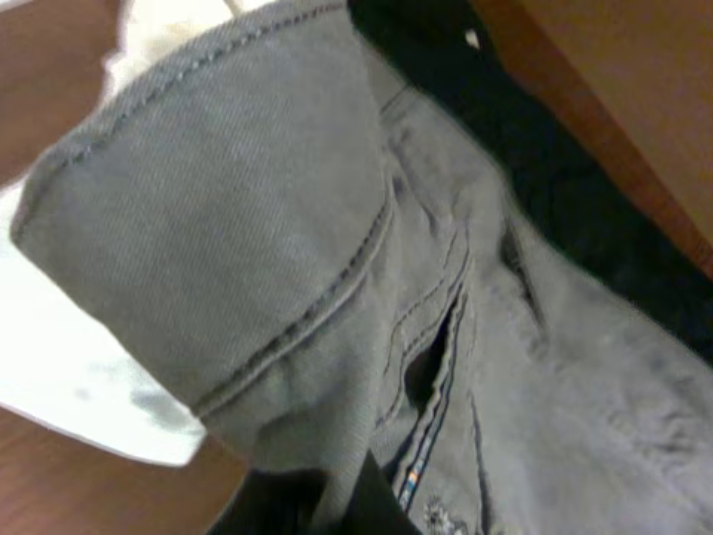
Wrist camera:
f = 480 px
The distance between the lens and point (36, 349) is 25 centimeters.
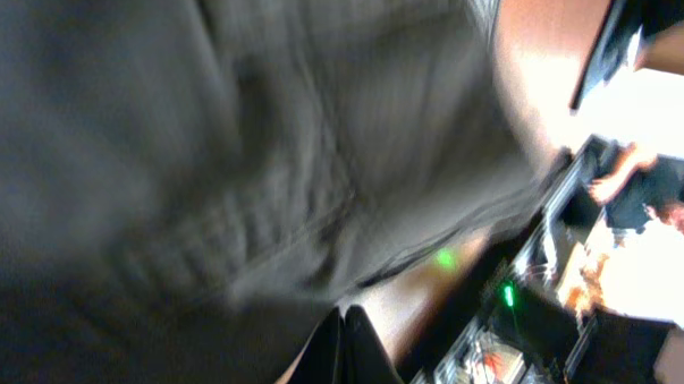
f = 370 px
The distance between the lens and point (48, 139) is 8 centimeters.
